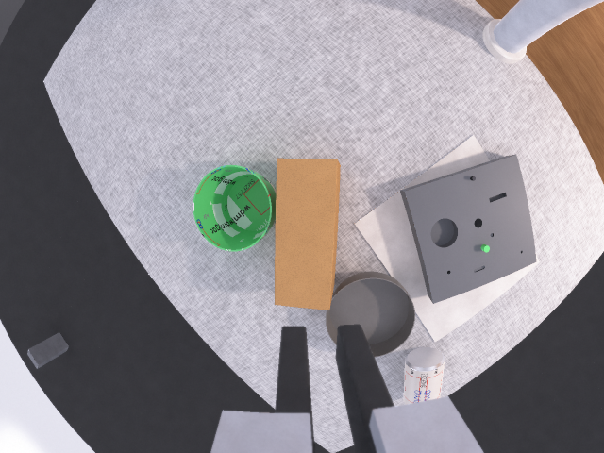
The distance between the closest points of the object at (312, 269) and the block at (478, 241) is 9.9cm.
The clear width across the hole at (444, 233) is 4.6cm.
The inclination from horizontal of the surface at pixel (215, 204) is 81°.
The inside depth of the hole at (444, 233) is 1.8cm.
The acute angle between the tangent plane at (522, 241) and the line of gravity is 90°.
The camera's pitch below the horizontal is 77°.
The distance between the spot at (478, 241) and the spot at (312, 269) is 27.1cm.
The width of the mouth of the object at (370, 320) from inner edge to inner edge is 14.7cm.
